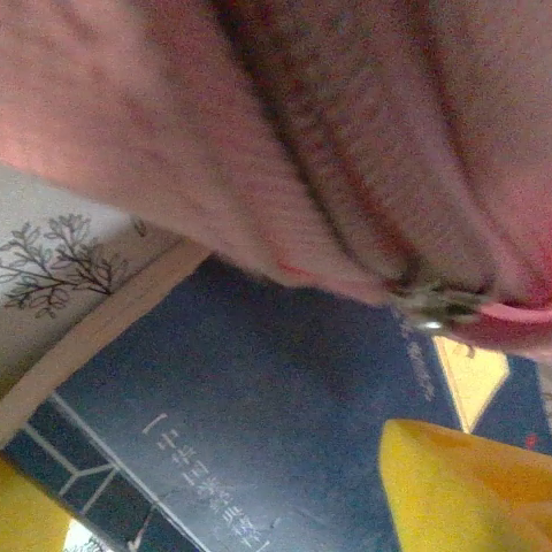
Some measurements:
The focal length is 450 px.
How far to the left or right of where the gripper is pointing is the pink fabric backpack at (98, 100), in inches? 0.6 inches to the left
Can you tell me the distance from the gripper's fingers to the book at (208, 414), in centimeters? Approx. 1.2 centimeters
